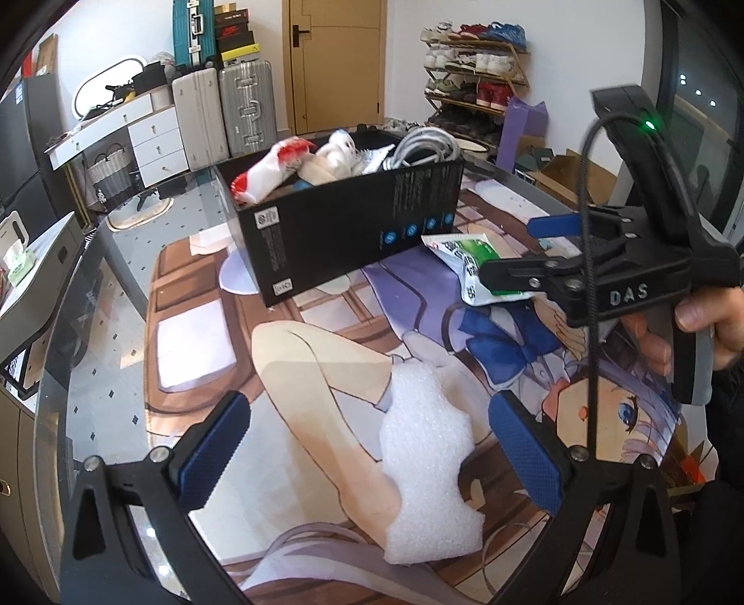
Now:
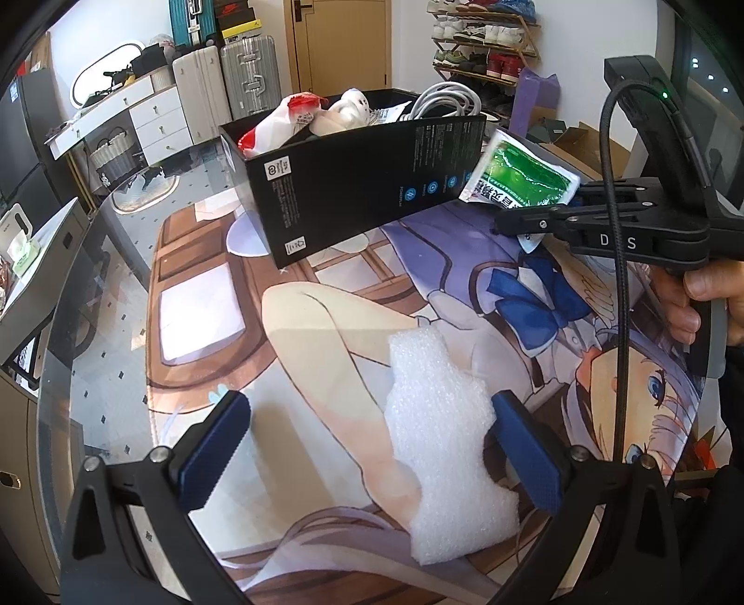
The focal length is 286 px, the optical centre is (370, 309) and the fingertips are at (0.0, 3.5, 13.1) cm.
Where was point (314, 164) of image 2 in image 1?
[301, 214]
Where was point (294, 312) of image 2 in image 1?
[280, 349]
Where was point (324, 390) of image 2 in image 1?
[307, 419]
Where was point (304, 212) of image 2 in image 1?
[291, 257]
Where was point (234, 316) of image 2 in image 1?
[226, 349]
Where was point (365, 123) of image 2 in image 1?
[350, 168]
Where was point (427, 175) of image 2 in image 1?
[406, 219]
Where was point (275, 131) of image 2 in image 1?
[266, 177]
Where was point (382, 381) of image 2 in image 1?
[359, 413]
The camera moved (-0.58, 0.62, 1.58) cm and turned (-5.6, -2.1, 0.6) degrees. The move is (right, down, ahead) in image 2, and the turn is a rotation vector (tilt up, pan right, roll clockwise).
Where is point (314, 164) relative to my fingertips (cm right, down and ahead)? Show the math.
Same point in image 1: (301, 214)
Lens distortion: too large to triangulate
Estimated depth ≈ 13.3 cm
Right of the camera ≈ -2.9 cm
Down from the camera ≈ -7.5 cm
Offset = (right, down, depth) − fingertips = (-2.9, -7.5, 13.3) − (0.0, 3.5, 13.1) = (-2.9, -11.0, 0.2) cm
Would the fingertips close on that exact spot? no
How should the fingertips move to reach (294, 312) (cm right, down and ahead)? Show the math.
Same point in image 1: (280, 349)
Lens distortion: small
Without the rotation = (280, 349) rotated by (5.6, 2.1, -0.6) degrees = (292, 321)
Disparity in y = 321 − 312 = 9 px, too small to triangulate
Estimated depth ≈ 15.0 cm
Right of the camera = (x − centre x) × depth / focal length = (294 − 370) × 15.0 / 286 = -4.0 cm
Down from the camera = (y − centre y) × depth / focal length = (312 − 309) × 15.0 / 286 = 0.2 cm
Offset = (right, down, depth) − fingertips = (-4.0, 0.2, 15.0) − (0.0, 3.5, 13.1) = (-4.0, -3.3, 1.9) cm
Would the fingertips close on that exact spot? no
